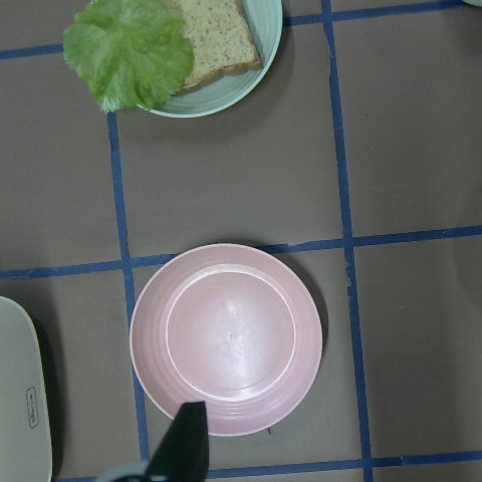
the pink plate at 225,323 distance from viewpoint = 506 mm
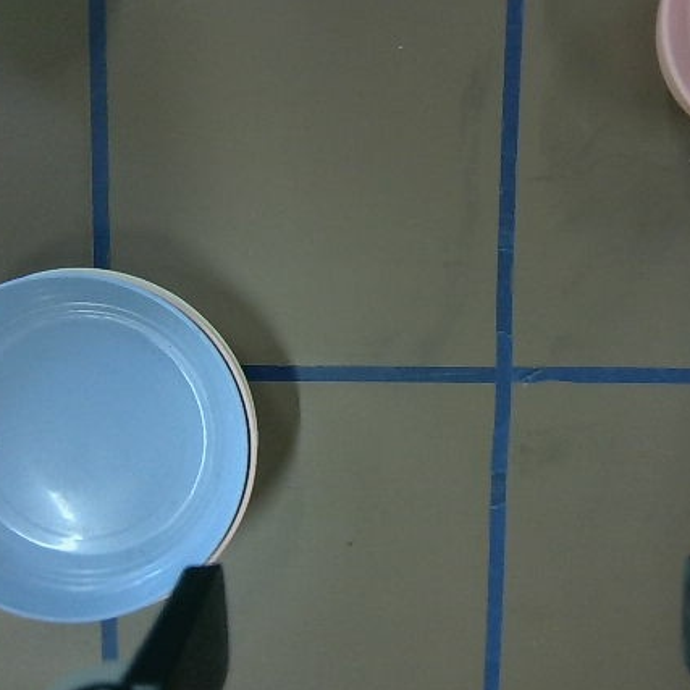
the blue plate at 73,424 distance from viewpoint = 462 mm
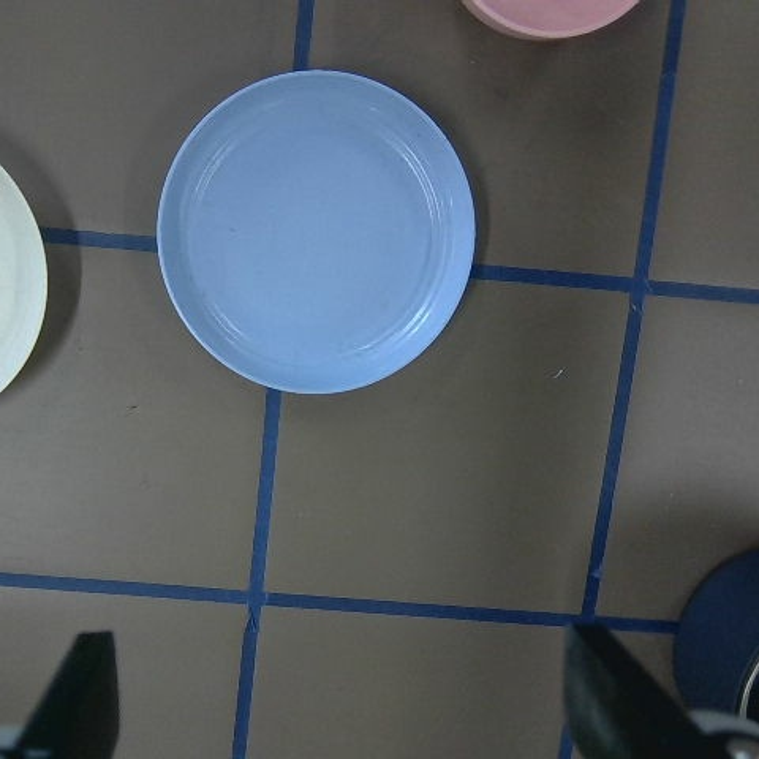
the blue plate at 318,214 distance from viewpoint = 482 mm
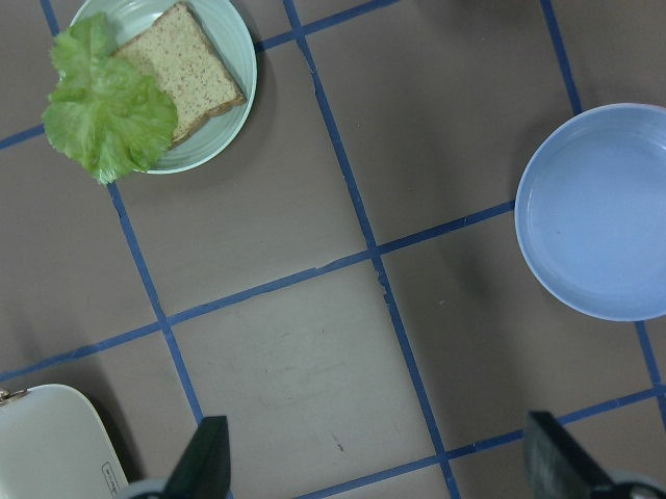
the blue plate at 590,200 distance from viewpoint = 492 mm
